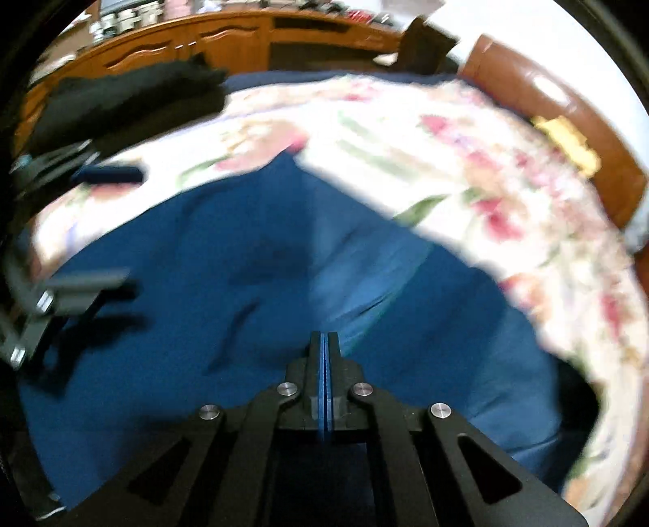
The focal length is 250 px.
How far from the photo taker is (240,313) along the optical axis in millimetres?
147

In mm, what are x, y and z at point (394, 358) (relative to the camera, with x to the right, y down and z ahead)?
(44, 54, 151)

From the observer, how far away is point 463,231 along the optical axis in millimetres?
259

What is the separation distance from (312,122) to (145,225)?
0.276m

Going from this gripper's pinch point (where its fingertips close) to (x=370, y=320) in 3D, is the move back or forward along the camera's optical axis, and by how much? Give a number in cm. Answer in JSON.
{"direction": "forward", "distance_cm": 3.7}

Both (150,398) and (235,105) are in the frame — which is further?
(235,105)

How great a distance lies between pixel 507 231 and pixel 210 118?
1.458 feet

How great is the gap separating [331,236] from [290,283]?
5.3cm

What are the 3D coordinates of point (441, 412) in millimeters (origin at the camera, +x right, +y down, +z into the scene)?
(37, 44, 67)

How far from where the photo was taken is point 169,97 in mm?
245

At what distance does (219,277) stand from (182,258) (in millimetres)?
30

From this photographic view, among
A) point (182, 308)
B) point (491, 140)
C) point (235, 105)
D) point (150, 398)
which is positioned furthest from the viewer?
point (491, 140)

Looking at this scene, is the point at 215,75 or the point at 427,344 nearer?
the point at 427,344

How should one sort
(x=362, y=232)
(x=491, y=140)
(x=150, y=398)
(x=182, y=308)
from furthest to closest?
(x=491, y=140) > (x=362, y=232) > (x=182, y=308) > (x=150, y=398)

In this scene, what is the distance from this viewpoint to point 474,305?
187 millimetres

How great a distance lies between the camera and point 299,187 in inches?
8.63

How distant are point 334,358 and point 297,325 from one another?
0.178ft

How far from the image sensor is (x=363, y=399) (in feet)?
0.250

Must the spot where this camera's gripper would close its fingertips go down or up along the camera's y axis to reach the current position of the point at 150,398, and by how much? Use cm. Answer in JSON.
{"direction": "down", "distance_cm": 3.0}

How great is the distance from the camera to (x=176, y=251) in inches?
6.08

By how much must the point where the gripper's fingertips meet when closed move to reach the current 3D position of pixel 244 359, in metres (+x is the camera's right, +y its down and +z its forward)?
(-0.044, 0.011, 0.002)

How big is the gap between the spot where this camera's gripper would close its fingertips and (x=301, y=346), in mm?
22

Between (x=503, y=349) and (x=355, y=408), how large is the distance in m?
0.164

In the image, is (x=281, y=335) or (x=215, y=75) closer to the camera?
(x=281, y=335)

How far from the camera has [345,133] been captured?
1.064 feet

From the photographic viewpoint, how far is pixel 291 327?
151mm

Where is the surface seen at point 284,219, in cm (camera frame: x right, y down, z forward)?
(-3.0, -4.0, 19.4)
